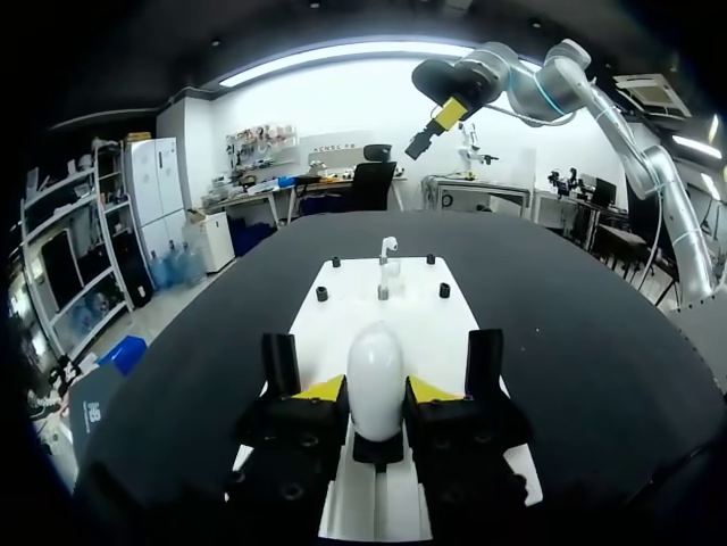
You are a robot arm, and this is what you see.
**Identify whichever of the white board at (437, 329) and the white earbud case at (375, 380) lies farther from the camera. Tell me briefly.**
It's the white board.

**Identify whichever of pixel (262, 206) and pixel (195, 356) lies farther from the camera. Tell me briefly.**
It's pixel (262, 206).

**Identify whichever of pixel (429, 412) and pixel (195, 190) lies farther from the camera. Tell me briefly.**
It's pixel (195, 190).

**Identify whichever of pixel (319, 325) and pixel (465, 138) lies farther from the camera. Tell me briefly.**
It's pixel (465, 138).

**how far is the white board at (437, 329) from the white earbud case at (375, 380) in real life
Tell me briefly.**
It's about 0.108 m.

